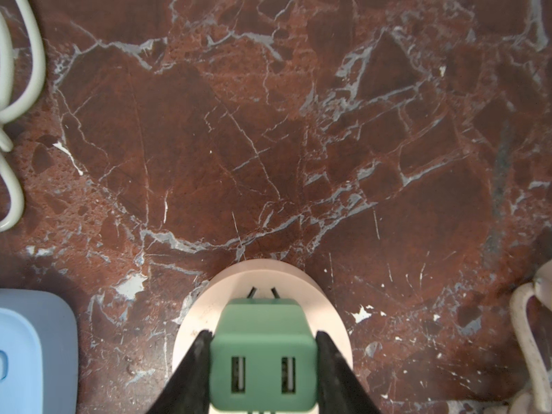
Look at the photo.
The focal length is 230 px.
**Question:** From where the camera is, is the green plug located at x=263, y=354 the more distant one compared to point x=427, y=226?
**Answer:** no

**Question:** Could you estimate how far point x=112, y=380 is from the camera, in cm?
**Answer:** 14.8 cm

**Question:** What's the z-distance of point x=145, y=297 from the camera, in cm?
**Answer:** 15.1 cm

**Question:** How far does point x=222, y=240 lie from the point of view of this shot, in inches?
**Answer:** 6.1 in

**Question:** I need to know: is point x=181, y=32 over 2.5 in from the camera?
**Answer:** yes

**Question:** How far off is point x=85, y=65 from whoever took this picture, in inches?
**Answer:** 5.8 in

